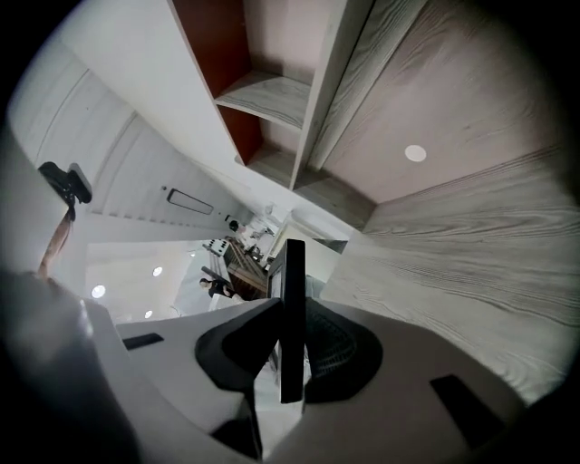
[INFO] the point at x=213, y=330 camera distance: 5.2 cm
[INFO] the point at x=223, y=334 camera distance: 5.1 cm
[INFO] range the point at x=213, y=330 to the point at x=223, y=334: 0.6 cm
